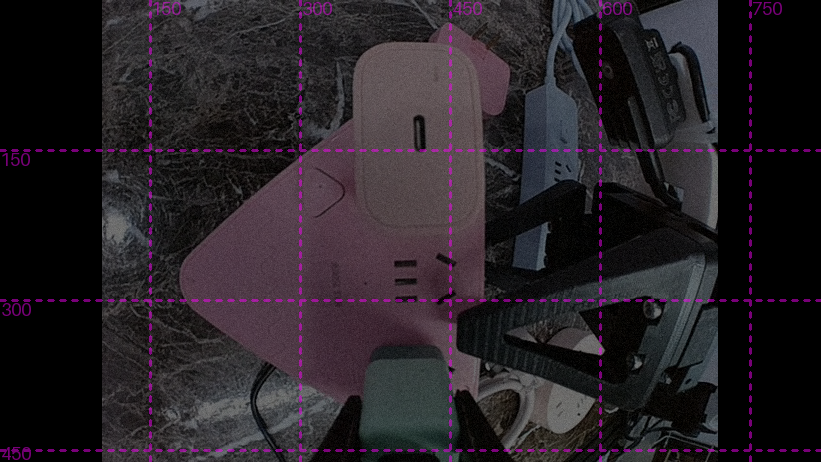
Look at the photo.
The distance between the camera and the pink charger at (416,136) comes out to seven centimetres.
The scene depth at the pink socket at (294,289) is eleven centimetres.
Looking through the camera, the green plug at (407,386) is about eight centimetres away.
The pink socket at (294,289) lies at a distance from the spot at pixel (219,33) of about fifteen centimetres.
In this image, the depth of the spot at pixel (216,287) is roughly eleven centimetres.
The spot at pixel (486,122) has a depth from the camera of twenty-three centimetres.
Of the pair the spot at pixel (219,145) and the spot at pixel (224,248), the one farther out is the spot at pixel (219,145).
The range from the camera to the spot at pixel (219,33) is fourteen centimetres.
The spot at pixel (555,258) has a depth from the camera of fifteen centimetres.
